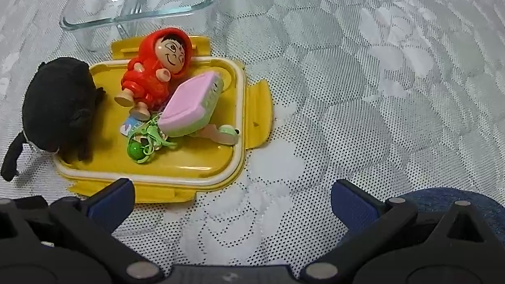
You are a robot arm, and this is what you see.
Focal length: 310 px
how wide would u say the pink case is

6.1 centimetres

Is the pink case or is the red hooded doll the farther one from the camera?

the red hooded doll

